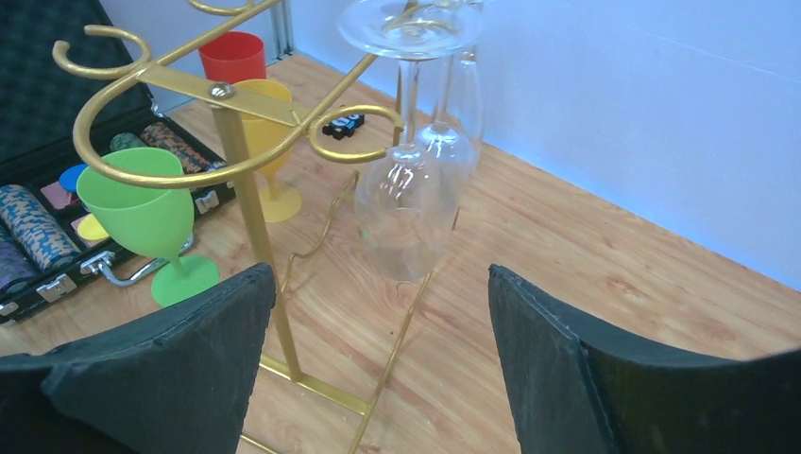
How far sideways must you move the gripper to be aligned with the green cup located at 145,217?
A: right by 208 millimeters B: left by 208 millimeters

B

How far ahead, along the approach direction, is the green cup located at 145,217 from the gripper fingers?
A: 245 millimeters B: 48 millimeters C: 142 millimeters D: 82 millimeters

C

